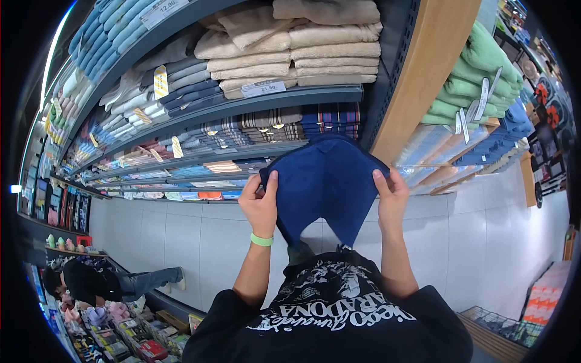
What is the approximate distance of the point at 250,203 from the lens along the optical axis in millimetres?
340

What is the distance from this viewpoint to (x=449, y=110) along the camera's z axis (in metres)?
0.264

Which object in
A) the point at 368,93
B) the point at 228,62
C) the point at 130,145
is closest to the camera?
the point at 228,62

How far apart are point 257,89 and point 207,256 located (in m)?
1.707

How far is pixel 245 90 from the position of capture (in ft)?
1.230

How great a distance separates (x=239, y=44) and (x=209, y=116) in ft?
0.975

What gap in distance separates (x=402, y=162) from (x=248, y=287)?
0.639 metres

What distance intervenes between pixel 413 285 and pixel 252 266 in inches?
14.27

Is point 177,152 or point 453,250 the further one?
point 453,250

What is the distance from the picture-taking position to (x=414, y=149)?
0.525m

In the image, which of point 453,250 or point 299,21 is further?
point 453,250

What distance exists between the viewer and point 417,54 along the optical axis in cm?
16.4

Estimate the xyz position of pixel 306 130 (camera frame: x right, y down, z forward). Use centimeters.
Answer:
(2.8, -16.0, 55.4)

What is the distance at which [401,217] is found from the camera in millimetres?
312

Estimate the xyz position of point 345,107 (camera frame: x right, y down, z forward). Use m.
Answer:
(0.133, -0.212, 0.482)

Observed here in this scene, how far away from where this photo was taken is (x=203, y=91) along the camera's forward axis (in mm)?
373

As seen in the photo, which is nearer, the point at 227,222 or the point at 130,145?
the point at 130,145

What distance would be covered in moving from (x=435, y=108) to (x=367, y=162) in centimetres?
19.0

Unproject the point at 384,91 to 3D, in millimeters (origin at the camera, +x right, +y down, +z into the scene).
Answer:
(172, -180, 308)

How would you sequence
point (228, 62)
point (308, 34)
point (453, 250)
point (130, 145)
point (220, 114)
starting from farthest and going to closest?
point (453, 250) → point (130, 145) → point (220, 114) → point (228, 62) → point (308, 34)

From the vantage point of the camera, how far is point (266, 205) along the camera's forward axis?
1.135 feet

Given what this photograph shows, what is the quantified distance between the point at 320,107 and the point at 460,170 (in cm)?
76.2

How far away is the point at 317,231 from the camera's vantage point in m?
1.411
